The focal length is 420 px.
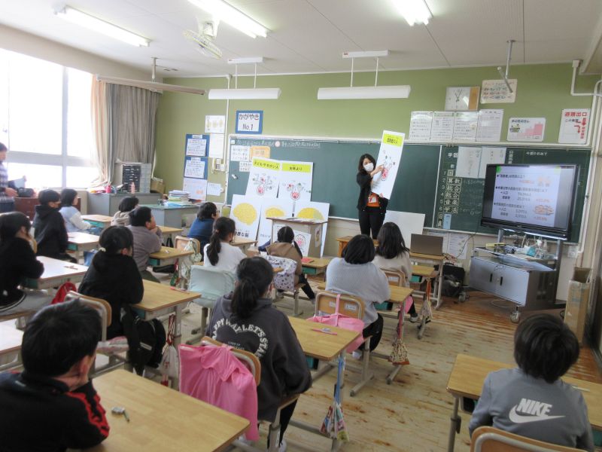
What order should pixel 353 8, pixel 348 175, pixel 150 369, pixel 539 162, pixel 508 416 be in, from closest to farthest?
pixel 508 416, pixel 150 369, pixel 353 8, pixel 539 162, pixel 348 175

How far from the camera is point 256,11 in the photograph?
14.4 feet

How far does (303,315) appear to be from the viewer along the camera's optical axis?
459cm

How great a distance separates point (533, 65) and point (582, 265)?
2678 mm

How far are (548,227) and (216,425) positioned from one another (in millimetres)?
4857

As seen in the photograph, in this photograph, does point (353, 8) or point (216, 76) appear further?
point (216, 76)

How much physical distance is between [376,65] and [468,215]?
8.39 ft

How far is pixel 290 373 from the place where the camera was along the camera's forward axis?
181 cm

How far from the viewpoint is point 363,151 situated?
6.60 meters

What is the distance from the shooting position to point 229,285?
10.8 feet

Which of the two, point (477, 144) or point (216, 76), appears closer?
point (477, 144)

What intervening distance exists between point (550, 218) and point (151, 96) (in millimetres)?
7064

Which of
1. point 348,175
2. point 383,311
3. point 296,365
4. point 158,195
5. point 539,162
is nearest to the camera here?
point 296,365

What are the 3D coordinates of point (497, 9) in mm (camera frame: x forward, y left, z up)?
(3965, -1848, 2039)

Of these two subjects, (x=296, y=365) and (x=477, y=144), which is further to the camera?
(x=477, y=144)

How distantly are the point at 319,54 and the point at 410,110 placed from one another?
5.18ft

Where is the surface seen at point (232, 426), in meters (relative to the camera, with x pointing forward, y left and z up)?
(1.27, 0.21, -0.60)

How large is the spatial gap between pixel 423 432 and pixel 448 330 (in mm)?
2090

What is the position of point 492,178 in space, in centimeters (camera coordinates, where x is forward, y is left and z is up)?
(559, -254, 63)

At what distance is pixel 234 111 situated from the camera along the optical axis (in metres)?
7.71

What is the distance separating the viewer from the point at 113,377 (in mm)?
1520

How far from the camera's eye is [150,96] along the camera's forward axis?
26.6ft

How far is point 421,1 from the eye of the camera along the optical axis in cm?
388
